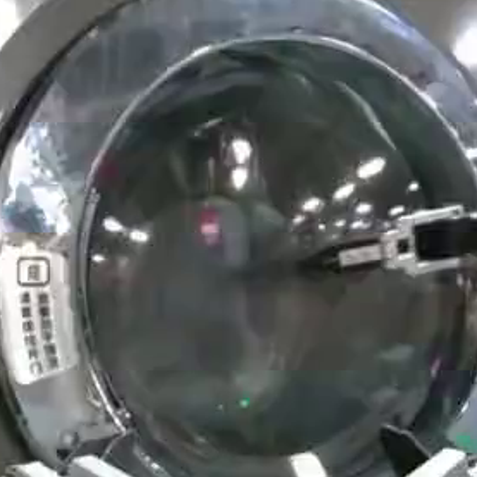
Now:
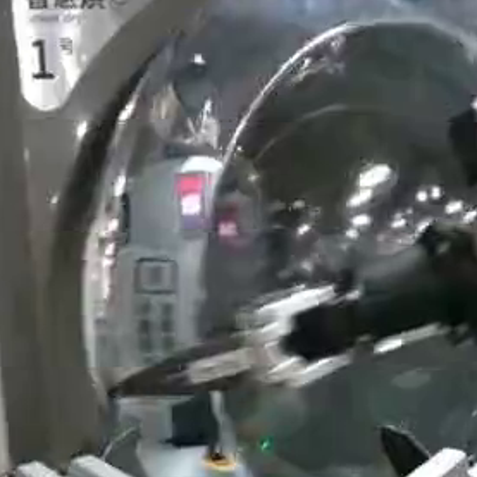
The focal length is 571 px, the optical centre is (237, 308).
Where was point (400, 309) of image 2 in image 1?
moved
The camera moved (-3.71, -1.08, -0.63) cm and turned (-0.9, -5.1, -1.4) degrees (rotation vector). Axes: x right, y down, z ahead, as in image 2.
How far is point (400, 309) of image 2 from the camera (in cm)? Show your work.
Same point in image 1: it moved, so can't triangulate
Depth by eye: about 29.9 cm
